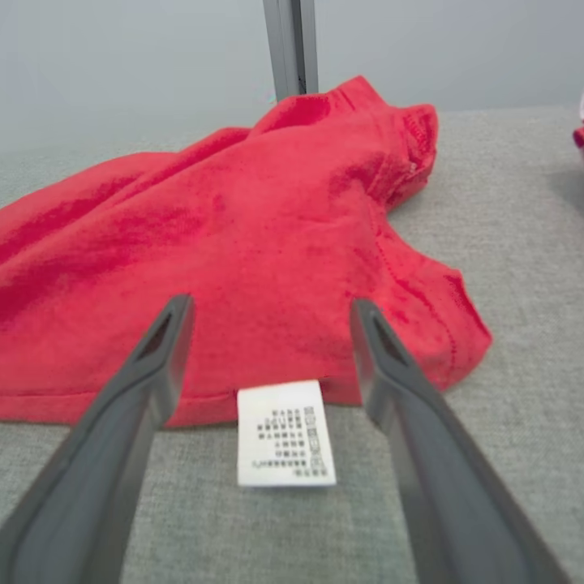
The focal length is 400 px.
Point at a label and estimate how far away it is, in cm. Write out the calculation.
Pixel: (286, 434)
Edges: (286, 384), (286, 486)
Span in the image = 486 - 384 = 102 px
True span ≈ 2.9 cm
Distance from the camera = focal length * true span / span in the image = 400 * 2.9 / 102 = 11.4 cm
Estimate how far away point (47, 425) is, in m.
0.146
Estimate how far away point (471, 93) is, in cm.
54.5
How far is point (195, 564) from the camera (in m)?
0.111
